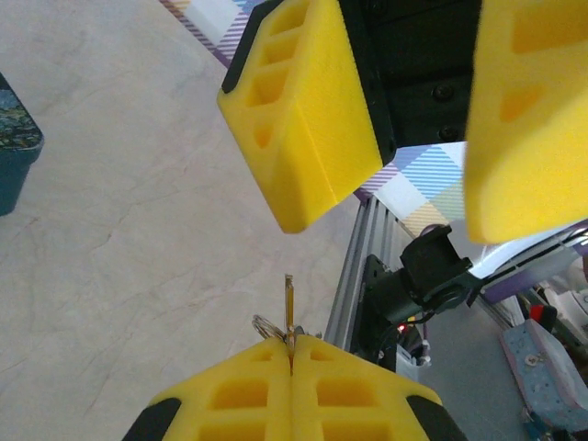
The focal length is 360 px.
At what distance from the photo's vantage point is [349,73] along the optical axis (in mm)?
98

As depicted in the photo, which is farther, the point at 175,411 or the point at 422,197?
the point at 422,197

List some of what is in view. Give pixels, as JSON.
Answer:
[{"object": "small brass key", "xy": [288, 308]}, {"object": "wire ring", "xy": [266, 326]}]

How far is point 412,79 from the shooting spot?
0.387 ft

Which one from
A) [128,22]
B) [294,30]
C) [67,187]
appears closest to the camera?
[294,30]

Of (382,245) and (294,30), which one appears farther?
(382,245)

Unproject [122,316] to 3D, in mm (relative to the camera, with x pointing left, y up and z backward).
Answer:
(127, -73, -275)

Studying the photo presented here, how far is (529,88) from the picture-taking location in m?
0.05

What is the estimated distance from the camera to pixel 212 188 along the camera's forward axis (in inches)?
17.08

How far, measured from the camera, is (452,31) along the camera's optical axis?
105mm

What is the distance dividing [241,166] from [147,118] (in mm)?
135

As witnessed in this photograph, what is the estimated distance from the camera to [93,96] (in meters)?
0.39

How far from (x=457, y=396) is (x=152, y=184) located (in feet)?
1.69

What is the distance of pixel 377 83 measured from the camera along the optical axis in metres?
0.12

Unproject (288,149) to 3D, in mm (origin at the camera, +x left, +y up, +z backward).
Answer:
(0, 14, -72)

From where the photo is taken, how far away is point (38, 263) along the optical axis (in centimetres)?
25.7

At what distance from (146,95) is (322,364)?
46.4 cm
